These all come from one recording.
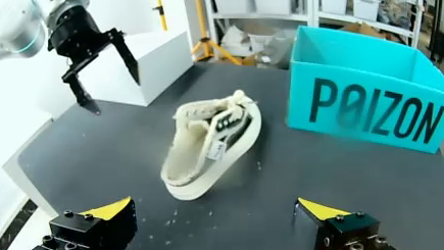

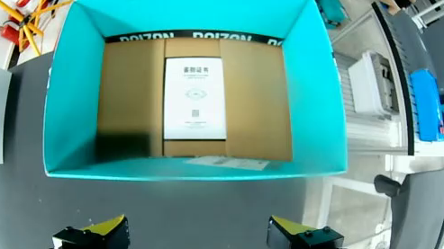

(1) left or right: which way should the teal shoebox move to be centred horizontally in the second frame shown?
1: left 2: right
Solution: 2
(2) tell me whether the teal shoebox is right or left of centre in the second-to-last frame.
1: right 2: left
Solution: 1
